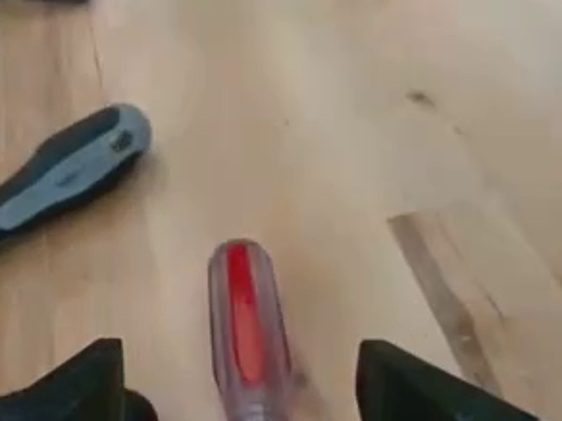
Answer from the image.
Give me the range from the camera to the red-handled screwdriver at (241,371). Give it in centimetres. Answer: Roughly 18.8 centimetres.
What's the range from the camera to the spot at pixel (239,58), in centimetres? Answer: Roughly 31.2 centimetres.
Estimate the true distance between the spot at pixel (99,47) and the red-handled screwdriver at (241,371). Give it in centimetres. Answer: Roughly 21.4 centimetres.
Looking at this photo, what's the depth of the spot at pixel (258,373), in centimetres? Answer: Roughly 18.7 centimetres.
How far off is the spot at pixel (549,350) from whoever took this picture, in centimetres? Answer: Roughly 21.1 centimetres.
